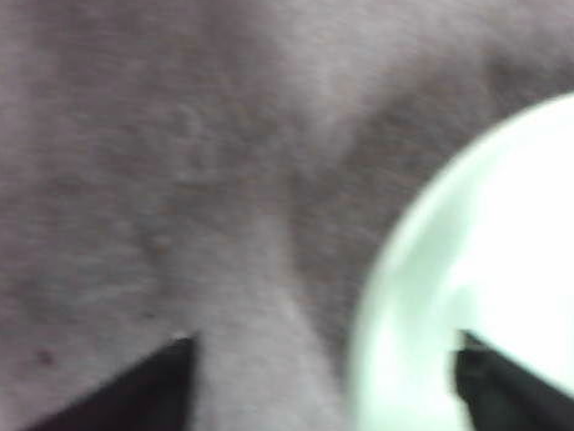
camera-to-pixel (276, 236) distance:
16.9 cm
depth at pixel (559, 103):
12.2 cm
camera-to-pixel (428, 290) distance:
15.6 cm
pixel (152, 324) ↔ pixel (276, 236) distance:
4.3 cm
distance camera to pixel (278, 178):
17.0 cm
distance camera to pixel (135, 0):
16.9 cm
